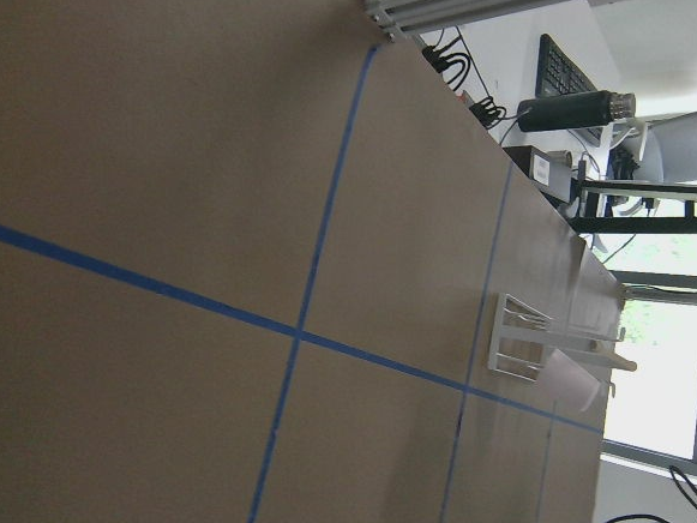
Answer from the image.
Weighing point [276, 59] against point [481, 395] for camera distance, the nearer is point [276, 59].
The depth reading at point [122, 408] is 44.1 centimetres.
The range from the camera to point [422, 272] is 77.3 centimetres.
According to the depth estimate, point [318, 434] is 62.5 centimetres from the camera.
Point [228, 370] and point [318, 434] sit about 15.8 centimetres from each other.
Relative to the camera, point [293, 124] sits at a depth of 56.7 centimetres.
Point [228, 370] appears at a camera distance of 52.5 centimetres.
